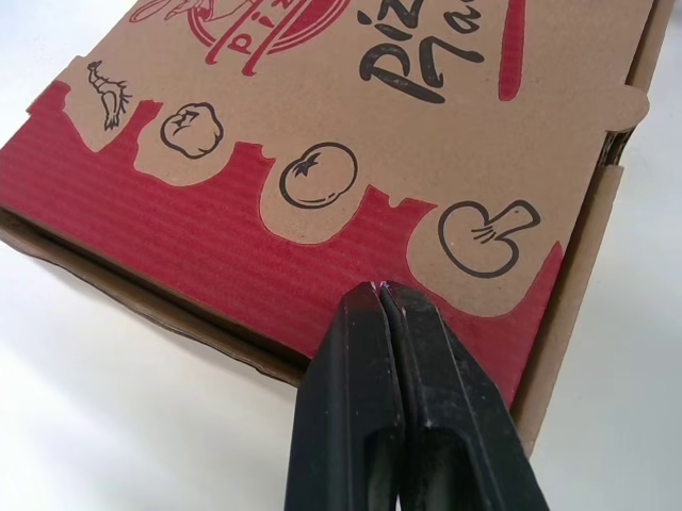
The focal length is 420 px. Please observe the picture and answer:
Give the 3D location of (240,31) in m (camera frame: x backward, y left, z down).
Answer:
(-0.148, 0.036, -0.079)

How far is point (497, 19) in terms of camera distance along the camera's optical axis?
0.13 m

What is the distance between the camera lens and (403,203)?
11.3 cm

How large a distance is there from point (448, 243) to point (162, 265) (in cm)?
7.6

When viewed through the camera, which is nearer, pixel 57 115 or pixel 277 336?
pixel 277 336

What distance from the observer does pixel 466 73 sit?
126 millimetres

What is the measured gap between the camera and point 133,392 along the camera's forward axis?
0.15 meters

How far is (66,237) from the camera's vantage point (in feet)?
0.41

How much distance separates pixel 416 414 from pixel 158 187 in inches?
4.06

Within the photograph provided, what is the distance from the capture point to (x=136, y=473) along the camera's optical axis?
136 mm

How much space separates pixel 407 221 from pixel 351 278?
0.069 ft

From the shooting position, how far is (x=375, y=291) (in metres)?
0.10

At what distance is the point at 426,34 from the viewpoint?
0.438 ft

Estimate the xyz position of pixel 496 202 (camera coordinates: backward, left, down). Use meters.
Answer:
(-0.109, -0.040, -0.014)

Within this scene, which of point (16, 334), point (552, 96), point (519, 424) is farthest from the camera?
point (16, 334)

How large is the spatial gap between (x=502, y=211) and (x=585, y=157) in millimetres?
28

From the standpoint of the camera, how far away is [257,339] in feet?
0.36

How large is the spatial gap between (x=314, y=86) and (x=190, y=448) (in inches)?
4.83

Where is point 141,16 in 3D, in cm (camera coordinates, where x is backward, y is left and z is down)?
(-15.9, 7.6, -9.1)

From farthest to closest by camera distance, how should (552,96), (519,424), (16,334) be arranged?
(16,334)
(552,96)
(519,424)

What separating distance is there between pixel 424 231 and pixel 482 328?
1.10 inches

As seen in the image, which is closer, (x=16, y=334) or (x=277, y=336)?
(x=277, y=336)
